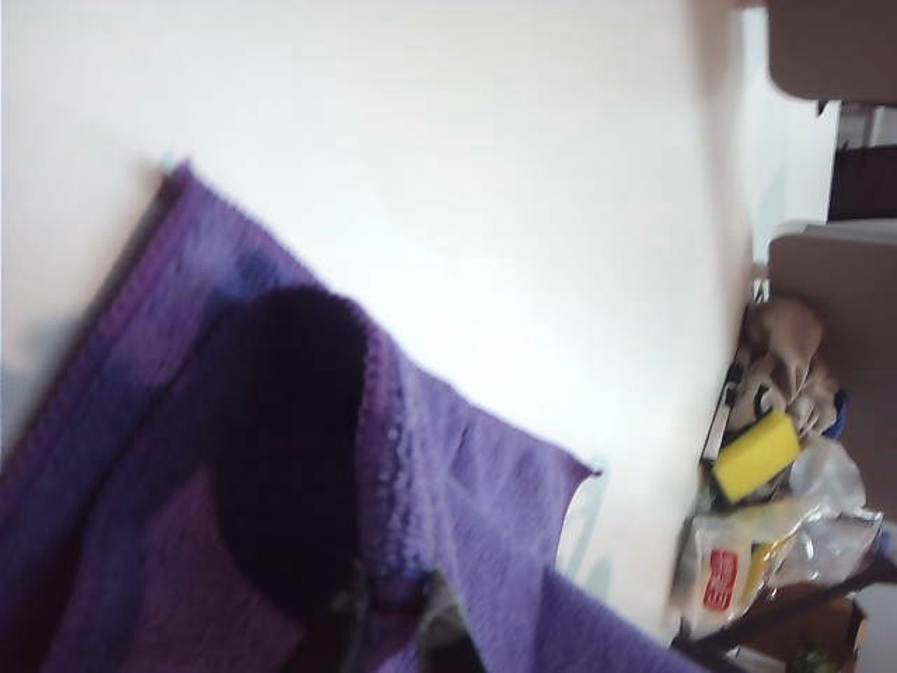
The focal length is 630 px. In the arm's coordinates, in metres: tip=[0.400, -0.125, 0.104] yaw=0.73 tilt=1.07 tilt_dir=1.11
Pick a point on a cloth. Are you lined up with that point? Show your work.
Cloth: at (238, 447)
Going straight down, the gripper lands at: (386, 588)
Offset right in the image ≈ 0.019 m (measured parallel to the ground, though from here the point appears left of the landing spot)
Offset up in the image ≈ 0.005 m
Image right, in the arm's axes = (cos(yaw), sin(yaw)) = (cos(0.73), sin(0.73)) = (0.745, 0.667)
Image up, in the arm's axes = (-sin(yaw), cos(yaw)) = (-0.667, 0.745)
Move = offset right * image right + offset up * image up = 0.019 * (0.745, 0.667) + 0.005 * (-0.667, 0.745) = (0.011, 0.016) m
Target = tip + move = (0.400, -0.125) + (0.011, 0.016) = (0.411, -0.109) m
Distance to move = sqrt(0.011^2 + 0.016^2) = 0.019 m
Lined up (within 0.02 m)? 0.019 < 0.02, so yes
